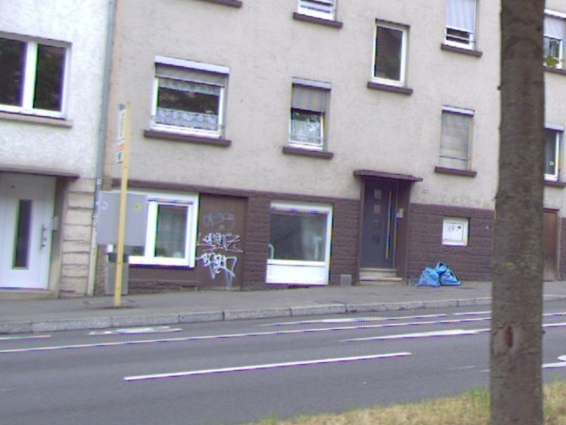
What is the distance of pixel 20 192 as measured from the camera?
17494mm

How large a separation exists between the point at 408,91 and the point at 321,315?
8.66 meters

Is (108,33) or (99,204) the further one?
(108,33)

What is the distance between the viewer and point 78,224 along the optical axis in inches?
689

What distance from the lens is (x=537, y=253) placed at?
374 cm

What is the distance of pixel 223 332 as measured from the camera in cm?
1123

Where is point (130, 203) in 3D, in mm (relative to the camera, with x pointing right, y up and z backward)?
(-2590, 158, -15491)

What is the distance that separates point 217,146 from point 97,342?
8259mm

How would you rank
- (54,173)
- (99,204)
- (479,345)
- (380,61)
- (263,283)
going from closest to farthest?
(479,345) → (99,204) → (54,173) → (263,283) → (380,61)

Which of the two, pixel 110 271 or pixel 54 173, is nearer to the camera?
pixel 110 271

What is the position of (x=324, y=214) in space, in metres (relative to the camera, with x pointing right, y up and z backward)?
(1.01, -0.04, -19.51)

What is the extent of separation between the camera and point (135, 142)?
17.9m

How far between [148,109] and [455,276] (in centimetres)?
796

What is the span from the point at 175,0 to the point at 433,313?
903 cm

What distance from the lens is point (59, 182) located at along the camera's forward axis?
17.3 metres

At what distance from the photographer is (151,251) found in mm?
18130

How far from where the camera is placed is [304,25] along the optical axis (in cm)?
1922

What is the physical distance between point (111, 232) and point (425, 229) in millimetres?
8110

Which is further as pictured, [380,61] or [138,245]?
[380,61]

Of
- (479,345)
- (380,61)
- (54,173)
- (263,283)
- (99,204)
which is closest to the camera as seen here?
(479,345)

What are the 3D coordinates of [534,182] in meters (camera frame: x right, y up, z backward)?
(1.15, 0.13, -3.71)

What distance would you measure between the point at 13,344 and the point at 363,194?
11.1 metres

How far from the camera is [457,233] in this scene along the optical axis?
20.8m
